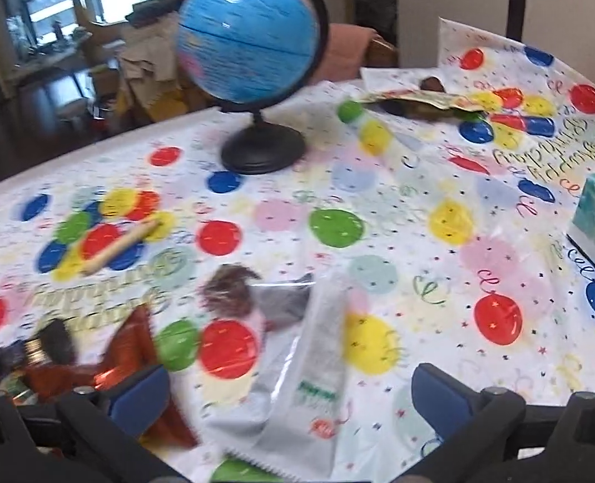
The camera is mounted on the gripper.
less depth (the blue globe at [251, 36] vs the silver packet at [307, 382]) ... the silver packet
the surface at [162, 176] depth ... 17.4 in
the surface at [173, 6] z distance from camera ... 92.6 in
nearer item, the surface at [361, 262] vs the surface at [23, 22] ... the surface at [361, 262]
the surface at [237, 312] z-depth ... 11.4 in
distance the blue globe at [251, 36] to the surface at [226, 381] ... 10.6 in
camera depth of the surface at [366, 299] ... 11.3 in
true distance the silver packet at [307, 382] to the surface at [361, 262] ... 5.1 in
